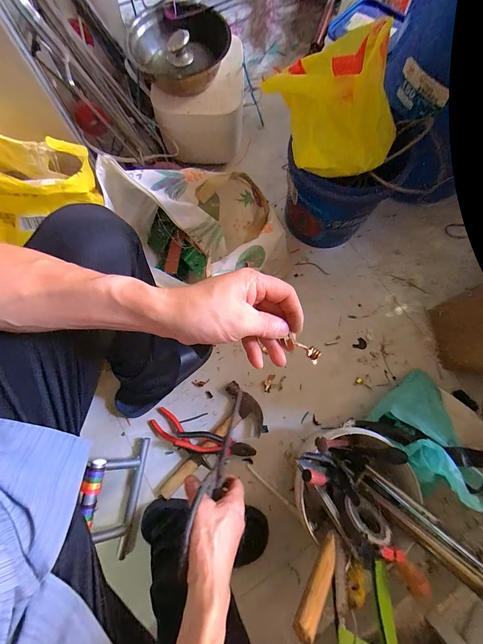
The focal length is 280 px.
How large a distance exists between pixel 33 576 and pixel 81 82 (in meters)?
0.76

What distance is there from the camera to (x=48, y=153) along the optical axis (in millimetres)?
438

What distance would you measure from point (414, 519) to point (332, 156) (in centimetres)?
67.6

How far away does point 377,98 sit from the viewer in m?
0.47

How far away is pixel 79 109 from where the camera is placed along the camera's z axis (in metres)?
0.59

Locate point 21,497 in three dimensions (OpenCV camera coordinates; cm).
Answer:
(-23.4, 18.7, 29.8)

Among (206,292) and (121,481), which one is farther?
(121,481)

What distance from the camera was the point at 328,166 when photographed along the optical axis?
539 mm

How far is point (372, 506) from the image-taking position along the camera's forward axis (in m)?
0.53

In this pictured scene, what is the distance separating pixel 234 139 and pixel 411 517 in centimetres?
100.5

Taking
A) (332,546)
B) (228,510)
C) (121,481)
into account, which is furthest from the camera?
(121,481)

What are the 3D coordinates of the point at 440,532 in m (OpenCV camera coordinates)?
(0.333, 0.353, 0.468)

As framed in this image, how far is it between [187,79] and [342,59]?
1.344 feet

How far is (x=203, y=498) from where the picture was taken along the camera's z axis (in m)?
0.36

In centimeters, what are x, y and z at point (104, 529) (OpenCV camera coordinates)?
(-30.2, 45.9, 61.7)

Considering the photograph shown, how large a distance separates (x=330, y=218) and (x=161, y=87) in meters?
0.54

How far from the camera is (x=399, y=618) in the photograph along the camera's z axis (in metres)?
0.59

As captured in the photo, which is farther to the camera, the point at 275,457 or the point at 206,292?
the point at 275,457

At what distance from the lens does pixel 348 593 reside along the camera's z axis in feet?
1.43

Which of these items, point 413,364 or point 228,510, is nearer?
point 228,510

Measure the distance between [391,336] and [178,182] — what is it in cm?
65.2

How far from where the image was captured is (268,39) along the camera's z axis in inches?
39.94

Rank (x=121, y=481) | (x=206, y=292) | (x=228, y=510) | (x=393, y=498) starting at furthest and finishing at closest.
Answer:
(x=121, y=481)
(x=393, y=498)
(x=228, y=510)
(x=206, y=292)
